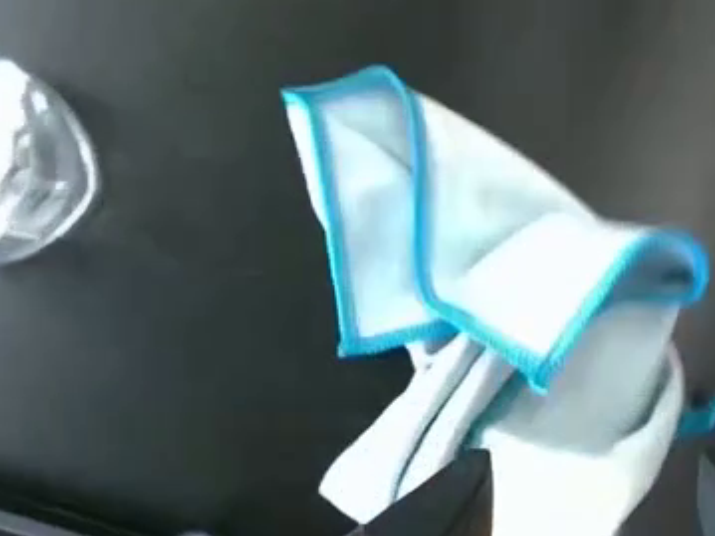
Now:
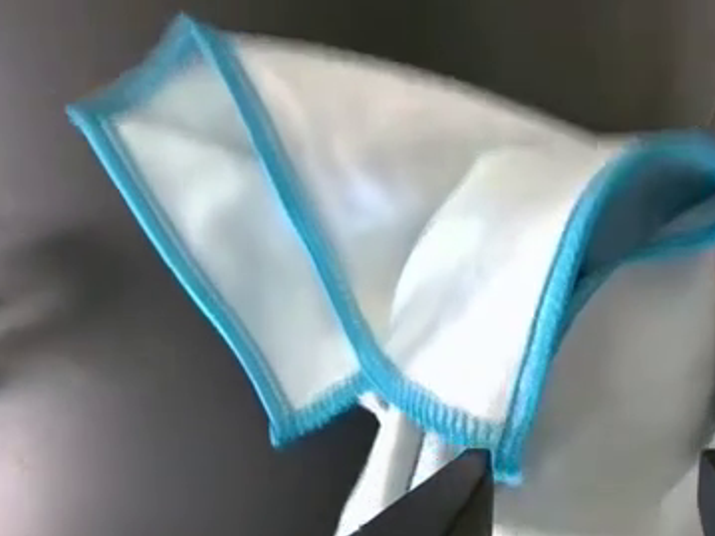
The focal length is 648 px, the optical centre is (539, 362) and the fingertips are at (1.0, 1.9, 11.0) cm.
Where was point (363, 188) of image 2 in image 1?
[467, 208]
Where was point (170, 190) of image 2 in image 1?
[342, 162]
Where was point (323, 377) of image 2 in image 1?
[387, 322]
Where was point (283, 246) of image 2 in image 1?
[396, 228]
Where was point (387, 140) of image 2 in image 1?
[495, 184]
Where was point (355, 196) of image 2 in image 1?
[460, 211]
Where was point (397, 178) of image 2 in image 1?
[490, 209]
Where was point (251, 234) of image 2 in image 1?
[379, 211]
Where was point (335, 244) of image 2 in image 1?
[434, 237]
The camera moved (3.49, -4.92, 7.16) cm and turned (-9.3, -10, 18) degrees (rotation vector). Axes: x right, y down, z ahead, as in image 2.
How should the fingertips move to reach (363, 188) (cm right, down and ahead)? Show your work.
Match in image 1: (467, 208)
Lens distortion: small
Without the rotation = (467, 208) rotated by (9.3, 10, -18) degrees = (515, 109)
Parallax in x = 515 − 363 = 152 px
Pixels from centre = 515 − 539 = -24 px
Depth = (focal length × move right − pixels from centre × move ahead) / parallax = (648 × 3.49 − (-24) × 7.16) / 152 = (2261.52 − (-171.84)) / 152 = 2433.36 / 152 = 16.0 cm
Right of the camera = (x − centre x) × depth / focal length = (363 − 539) × 16.0 / 648 = -4.3 cm
Down from the camera = (y − centre y) × depth / focal length = (188 − 362) × 16.0 / 648 = -4.3 cm
Offset = (right, down, depth) − fingertips = (-4.3, -4.3, 16.0) − (1.0, 1.9, 11.0) = (-5.3, -6.2, 5.0) cm
Would the fingertips close on that exact spot? no
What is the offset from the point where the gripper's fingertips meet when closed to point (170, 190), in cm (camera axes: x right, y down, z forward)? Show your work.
Match in image 1: (342, 162)
Lens distortion: small
Without the rotation = (342, 162) rotated by (9.3, 10, -18) degrees = (383, 110)
Parallax in x = 383 − 170 = 213 px
Pixels from centre = 383 − 539 = -156 px
Depth = (focal length × move right − pixels from centre × move ahead) / parallax = (648 × 3.49 − (-156) × 7.16) / 213 = (2261.52 − (-1116.96)) / 213 = 3378.48 / 213 = 15.9 cm
Right of the camera ≈ -9.2 cm
Down from the camera ≈ -4.3 cm
Offset = (right, down, depth) − fingertips = (-9.2, -4.3, 15.9) − (1.0, 1.9, 11.0) = (-10.2, -6.2, 4.9) cm
Would the fingertips close on that exact spot? no
